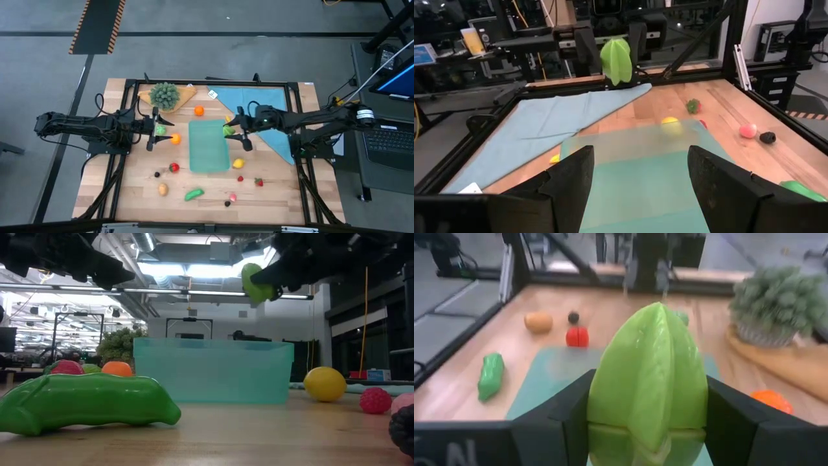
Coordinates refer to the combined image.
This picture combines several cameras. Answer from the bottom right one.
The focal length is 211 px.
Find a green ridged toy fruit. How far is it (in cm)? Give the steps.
Pixel: (648, 388)
Opposite edges: (591, 383), (707, 383)
Size in pixels = 707 − 591 = 116 px
Actual size ≈ 4.7 cm
Depth = focal length × actual size / size in pixels = 211 × 4.7 / 116 = 8.5 cm
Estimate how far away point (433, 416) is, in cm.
29.9
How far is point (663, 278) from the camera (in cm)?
56.0
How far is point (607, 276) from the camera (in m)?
0.605
